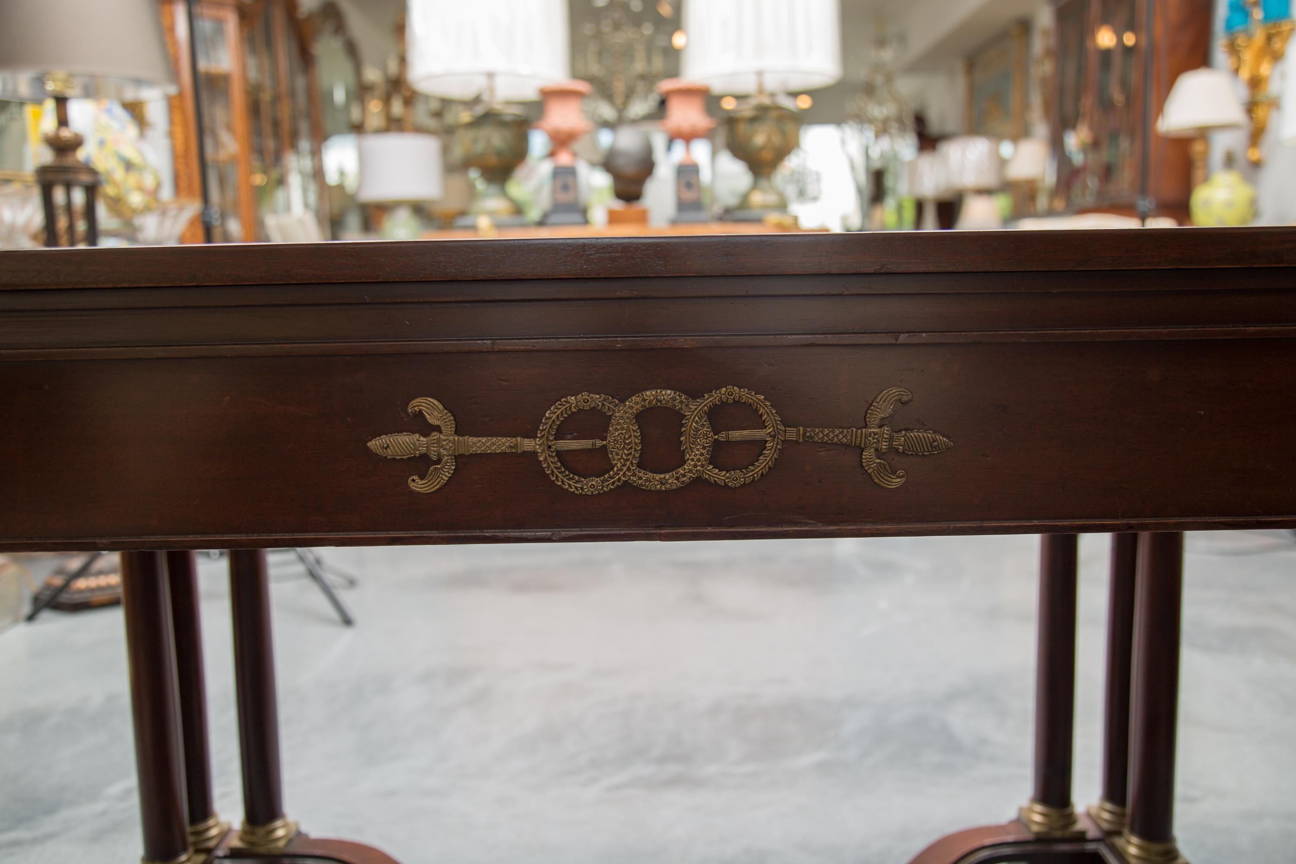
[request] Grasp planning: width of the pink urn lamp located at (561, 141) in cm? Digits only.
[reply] 13
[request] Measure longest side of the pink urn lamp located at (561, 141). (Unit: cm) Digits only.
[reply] 42
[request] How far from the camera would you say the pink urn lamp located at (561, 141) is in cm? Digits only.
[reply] 386
